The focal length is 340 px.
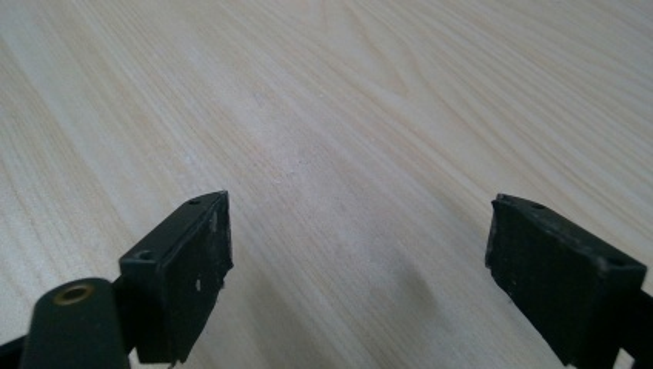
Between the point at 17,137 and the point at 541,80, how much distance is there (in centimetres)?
24.6

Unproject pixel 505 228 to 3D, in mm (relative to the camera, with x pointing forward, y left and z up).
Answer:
(90, -49, -12)

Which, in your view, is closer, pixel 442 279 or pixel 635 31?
pixel 442 279

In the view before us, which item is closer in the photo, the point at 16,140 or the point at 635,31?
the point at 16,140

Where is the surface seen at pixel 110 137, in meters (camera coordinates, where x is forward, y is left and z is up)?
(0.134, 0.087, 0.019)

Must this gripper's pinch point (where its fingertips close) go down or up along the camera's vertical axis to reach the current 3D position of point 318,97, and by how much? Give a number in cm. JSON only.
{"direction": "up", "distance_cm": 4.9}

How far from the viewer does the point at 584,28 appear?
0.20m

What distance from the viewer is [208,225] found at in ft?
0.26

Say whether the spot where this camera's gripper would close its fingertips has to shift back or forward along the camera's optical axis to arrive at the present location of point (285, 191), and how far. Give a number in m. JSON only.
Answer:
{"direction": "forward", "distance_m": 0.022}

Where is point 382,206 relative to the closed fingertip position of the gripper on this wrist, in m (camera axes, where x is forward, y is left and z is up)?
(0.024, -0.014, -0.001)

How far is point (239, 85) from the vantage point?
15.3 centimetres

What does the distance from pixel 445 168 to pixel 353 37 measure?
0.09 m

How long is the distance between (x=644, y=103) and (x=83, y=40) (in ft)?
0.95

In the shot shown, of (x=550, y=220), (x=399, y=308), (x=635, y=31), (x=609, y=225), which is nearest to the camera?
(x=550, y=220)

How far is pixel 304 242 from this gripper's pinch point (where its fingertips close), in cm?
2.6

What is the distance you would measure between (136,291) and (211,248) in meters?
0.02

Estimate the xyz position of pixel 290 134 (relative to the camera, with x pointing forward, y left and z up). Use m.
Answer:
(0.146, 0.015, 0.022)

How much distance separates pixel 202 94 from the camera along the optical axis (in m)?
0.15

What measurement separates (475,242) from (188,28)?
0.17m

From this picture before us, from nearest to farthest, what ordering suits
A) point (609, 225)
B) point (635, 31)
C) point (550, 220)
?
point (550, 220), point (609, 225), point (635, 31)

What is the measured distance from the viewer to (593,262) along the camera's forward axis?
65 mm

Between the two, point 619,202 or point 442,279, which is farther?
point 619,202

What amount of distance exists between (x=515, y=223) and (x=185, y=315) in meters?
0.08

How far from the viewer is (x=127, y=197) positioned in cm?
12.5

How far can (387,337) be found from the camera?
0.381 feet

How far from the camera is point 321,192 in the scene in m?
0.14

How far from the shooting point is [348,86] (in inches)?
6.35
